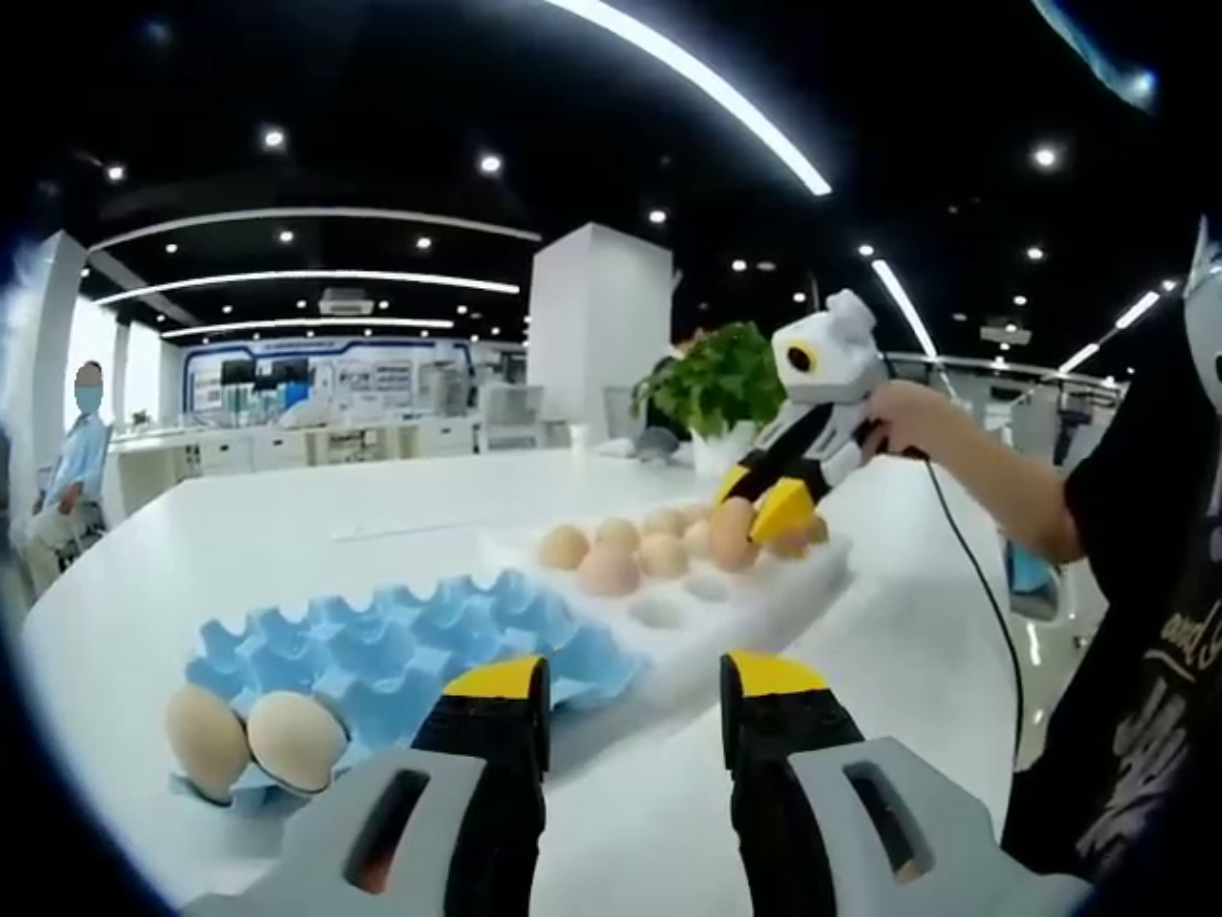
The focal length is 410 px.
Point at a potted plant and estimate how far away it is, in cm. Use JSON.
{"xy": [722, 390], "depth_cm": 76.8}
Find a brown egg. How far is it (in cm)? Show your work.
Pixel: (608, 574)
Opposite edges: (577, 569), (638, 569)
Size in pixels = 638 - 577 = 61 px
Physical size ~ 4.1 cm
Distance = focal length * physical size / size in pixels = 410 * 4.1 / 61 = 27.6 cm
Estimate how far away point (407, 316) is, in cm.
512.7
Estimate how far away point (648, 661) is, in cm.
18.4
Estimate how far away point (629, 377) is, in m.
3.73
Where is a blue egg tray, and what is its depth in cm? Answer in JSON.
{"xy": [375, 663], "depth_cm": 16.0}
